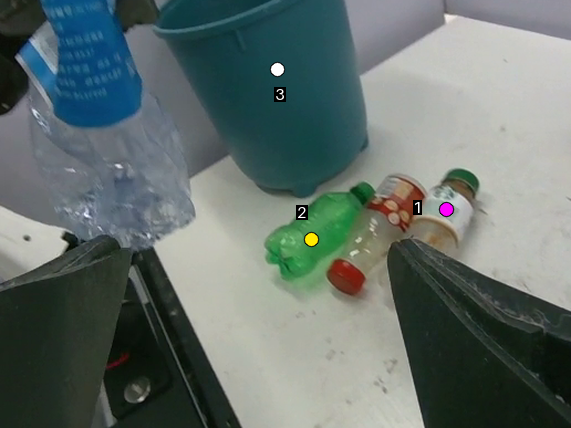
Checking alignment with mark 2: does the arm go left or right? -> Right
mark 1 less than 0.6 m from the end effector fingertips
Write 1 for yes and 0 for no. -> 1
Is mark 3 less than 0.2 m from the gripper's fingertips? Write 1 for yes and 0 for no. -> 0
